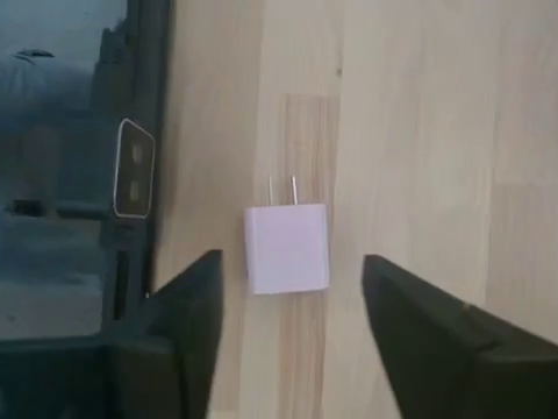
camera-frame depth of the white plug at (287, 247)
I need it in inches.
I'd say 7.3 inches.
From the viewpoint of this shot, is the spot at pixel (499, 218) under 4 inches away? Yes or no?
No.
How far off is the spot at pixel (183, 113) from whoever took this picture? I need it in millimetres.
Roughly 212 millimetres.
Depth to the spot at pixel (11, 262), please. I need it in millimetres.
The camera is 208 millimetres from the spot at pixel (11, 262).
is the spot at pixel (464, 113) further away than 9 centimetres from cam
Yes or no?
Yes.
